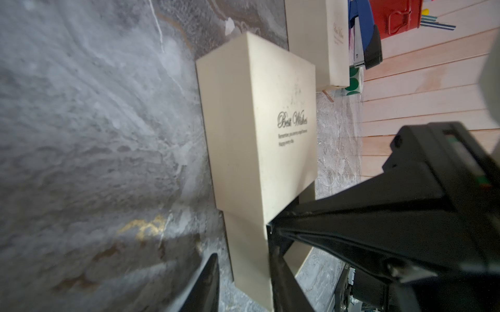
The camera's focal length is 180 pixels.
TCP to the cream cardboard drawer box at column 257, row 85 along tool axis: 1.8 centimetres.
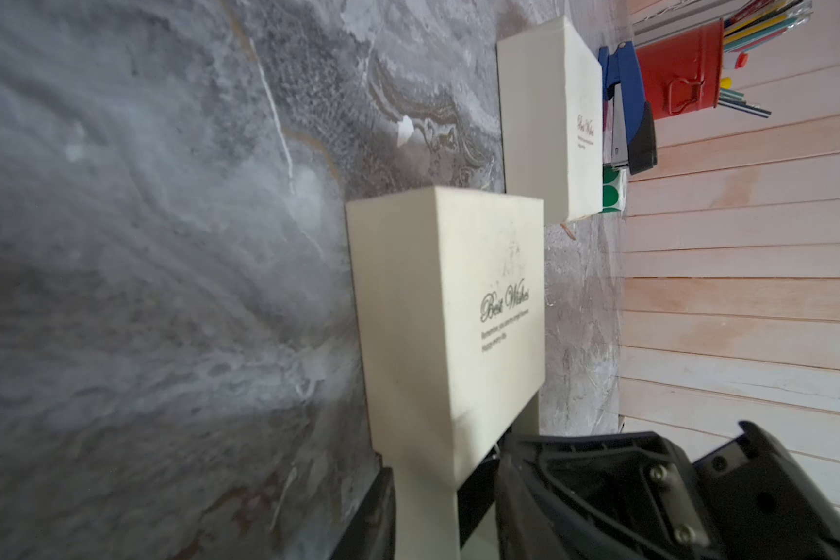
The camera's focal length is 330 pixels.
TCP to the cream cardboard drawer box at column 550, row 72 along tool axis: 12.7 centimetres.
